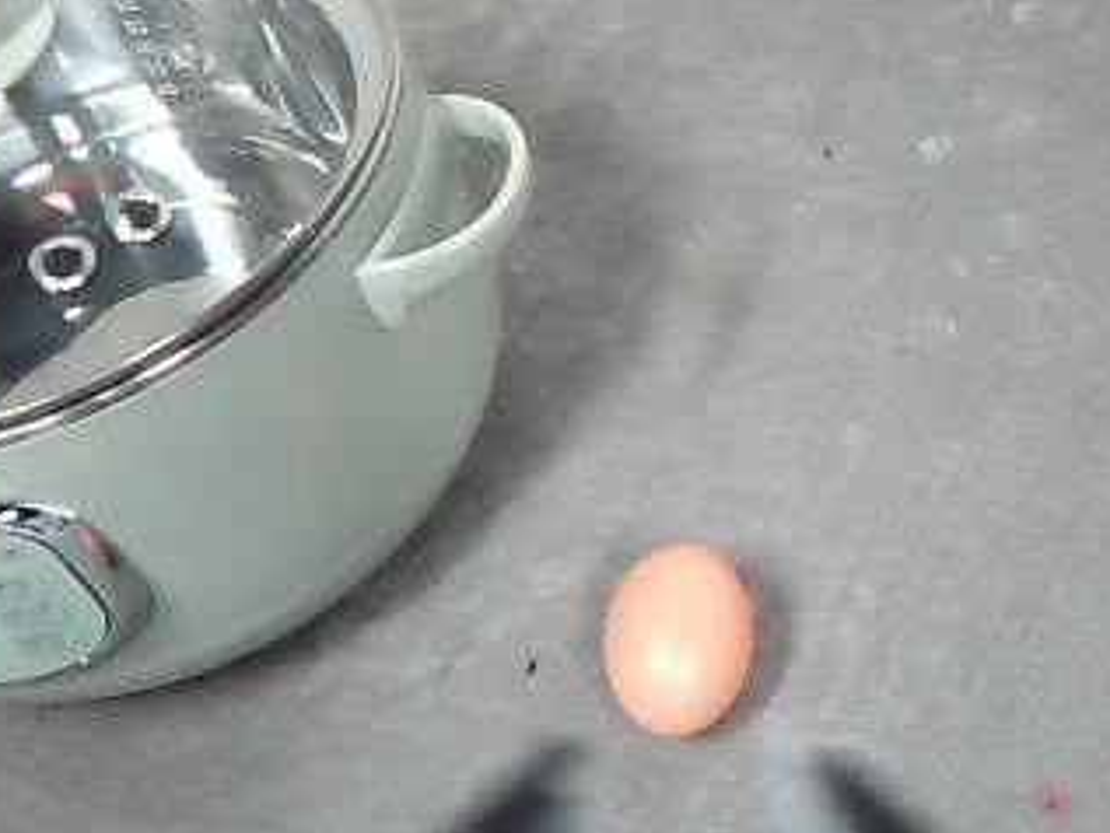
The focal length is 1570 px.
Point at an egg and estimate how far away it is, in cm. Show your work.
Location: (684, 621)
Endpoints: (679, 544), (679, 733)
Size in pixels = 733 - 544 = 189 px
Real size ≈ 5.4 cm
Distance from the camera = focal length * real size / size in pixels = 1570 * 5.4 / 189 = 44.9 cm
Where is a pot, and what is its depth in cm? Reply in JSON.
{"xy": [29, 281], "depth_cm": 51.3}
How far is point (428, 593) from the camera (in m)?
0.495
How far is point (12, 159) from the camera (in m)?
0.501
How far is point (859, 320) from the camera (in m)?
0.540
